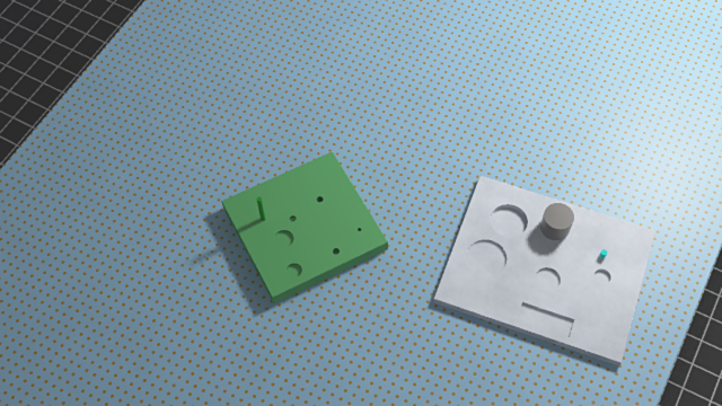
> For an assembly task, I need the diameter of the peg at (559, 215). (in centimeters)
3 cm
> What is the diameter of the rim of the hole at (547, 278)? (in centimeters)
3 cm
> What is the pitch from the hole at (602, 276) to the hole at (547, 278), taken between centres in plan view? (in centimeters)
6 cm
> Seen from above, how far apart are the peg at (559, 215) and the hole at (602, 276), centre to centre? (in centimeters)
8 cm
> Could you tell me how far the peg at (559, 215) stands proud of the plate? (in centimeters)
3 cm
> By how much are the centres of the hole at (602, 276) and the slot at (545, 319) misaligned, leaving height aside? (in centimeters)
9 cm
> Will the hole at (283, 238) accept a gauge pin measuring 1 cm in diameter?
Yes
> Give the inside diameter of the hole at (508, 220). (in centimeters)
4 cm
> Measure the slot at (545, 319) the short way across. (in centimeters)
2 cm
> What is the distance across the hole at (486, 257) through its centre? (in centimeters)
5 cm
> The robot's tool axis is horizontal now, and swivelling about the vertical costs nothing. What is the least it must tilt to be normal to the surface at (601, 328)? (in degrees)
90 degrees
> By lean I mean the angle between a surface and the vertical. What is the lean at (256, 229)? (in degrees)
90 degrees
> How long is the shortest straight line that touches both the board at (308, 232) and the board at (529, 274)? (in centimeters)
7 cm
